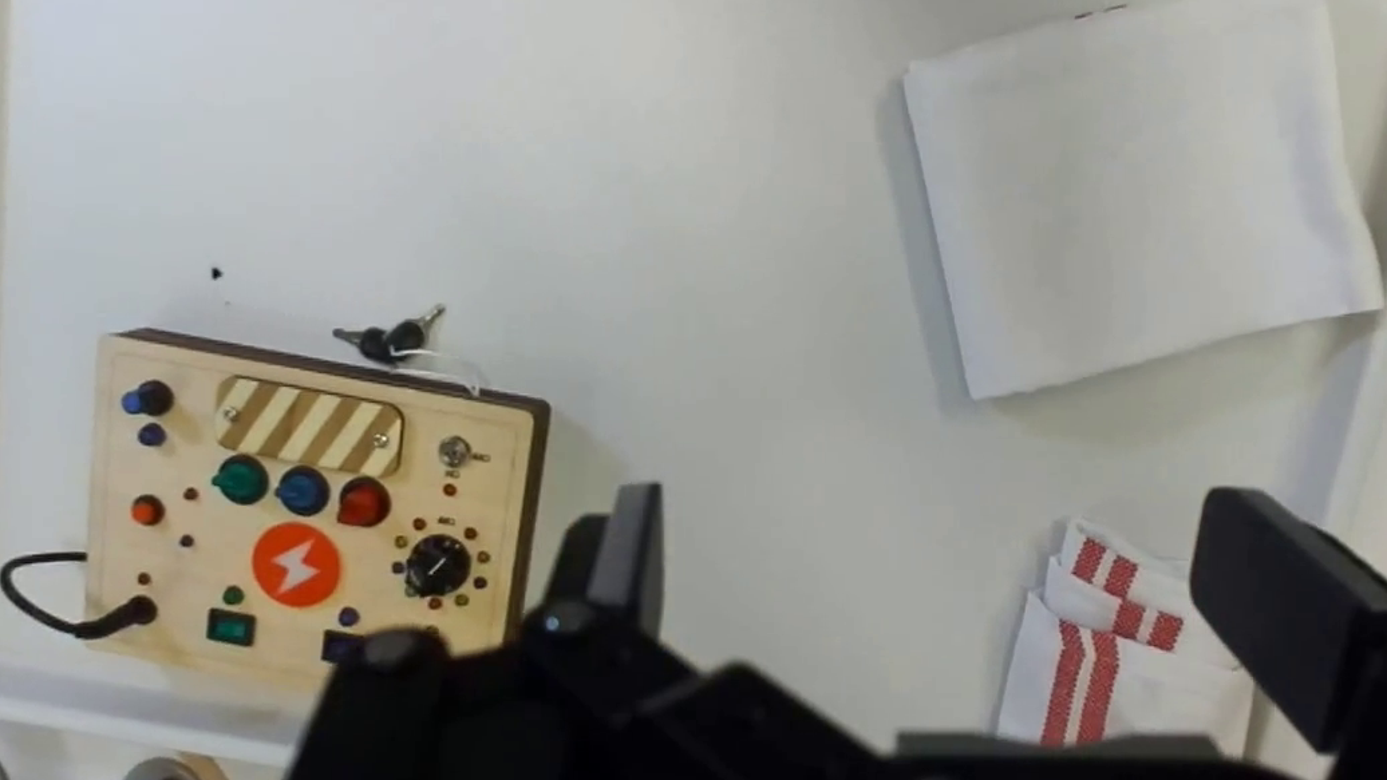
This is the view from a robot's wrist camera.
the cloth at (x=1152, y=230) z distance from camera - 428 mm
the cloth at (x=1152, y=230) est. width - 175 mm
